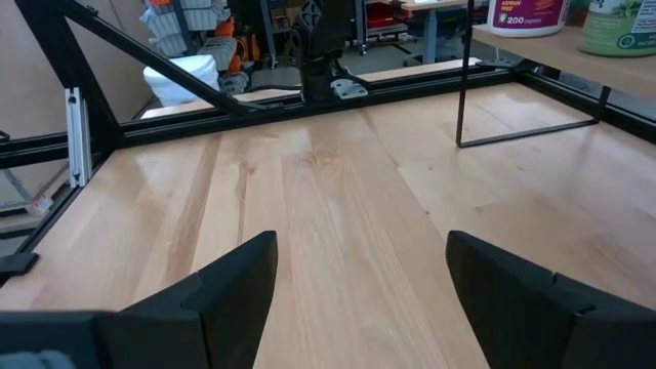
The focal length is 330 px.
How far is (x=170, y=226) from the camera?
0.366m

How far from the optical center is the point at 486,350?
8.4 cm

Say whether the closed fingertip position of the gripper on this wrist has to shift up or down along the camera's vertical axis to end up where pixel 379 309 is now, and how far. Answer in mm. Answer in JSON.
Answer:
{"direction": "down", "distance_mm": 75}

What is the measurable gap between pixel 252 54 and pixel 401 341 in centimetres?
387.1

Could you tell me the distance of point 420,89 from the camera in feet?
1.922

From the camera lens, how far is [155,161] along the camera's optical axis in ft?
1.647

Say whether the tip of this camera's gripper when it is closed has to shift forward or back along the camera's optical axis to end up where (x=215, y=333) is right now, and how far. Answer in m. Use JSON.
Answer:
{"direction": "back", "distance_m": 0.047}

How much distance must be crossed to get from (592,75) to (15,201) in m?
2.582

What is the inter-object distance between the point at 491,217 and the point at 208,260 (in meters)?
0.275

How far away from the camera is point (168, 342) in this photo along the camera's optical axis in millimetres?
48

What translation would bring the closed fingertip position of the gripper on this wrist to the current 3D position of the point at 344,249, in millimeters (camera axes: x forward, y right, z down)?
(198, 4, 40)

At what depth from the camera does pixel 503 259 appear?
0.265ft

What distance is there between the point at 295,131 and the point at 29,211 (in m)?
2.175

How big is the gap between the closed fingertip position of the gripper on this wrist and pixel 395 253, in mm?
196

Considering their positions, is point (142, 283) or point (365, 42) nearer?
point (142, 283)

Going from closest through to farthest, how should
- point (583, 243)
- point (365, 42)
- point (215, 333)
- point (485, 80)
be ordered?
point (215, 333), point (583, 243), point (485, 80), point (365, 42)

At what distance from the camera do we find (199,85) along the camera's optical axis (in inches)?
20.55

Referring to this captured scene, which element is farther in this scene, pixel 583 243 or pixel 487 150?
pixel 487 150

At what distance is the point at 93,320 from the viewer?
3.4 centimetres

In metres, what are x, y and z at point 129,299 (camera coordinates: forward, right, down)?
(0.285, -0.173, 0.099)

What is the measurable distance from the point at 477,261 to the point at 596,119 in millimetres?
497

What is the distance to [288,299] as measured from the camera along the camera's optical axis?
0.878ft

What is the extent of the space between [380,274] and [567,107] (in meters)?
0.427

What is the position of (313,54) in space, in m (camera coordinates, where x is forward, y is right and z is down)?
(0.520, -0.026, -0.207)

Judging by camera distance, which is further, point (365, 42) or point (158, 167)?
point (365, 42)

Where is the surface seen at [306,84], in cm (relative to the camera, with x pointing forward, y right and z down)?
(56.5, -3.8, -17.3)

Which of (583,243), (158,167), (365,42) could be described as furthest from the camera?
(365,42)
